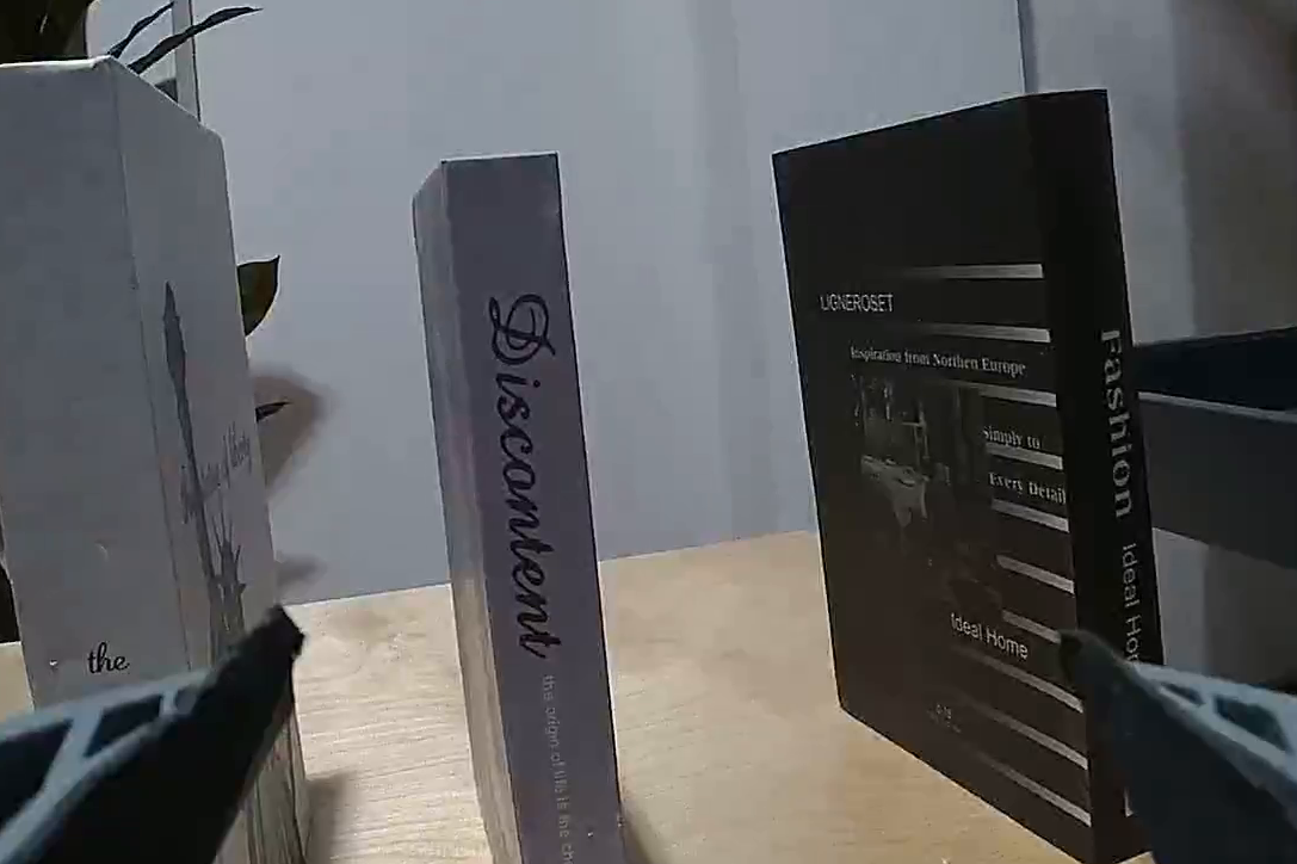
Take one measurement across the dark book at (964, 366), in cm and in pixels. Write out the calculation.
True size ≈ 24.6 cm
Opposite edges: (939, 116), (1011, 814)
Size in the image = √((1011 − 939)² + (814 − 116)²) = 702 px
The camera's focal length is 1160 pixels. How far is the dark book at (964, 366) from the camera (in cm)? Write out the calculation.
Distance = focal length × true size / size in the image = 1160 × 24.6 / 702 = 40.6 cm
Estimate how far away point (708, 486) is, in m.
1.937
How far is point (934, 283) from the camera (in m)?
0.401
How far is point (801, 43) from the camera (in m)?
1.768
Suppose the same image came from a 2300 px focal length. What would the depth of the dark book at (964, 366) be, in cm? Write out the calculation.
Distance = focal length × true size / size in the image = 2300 × 24.6 / 702 = 80.6 cm
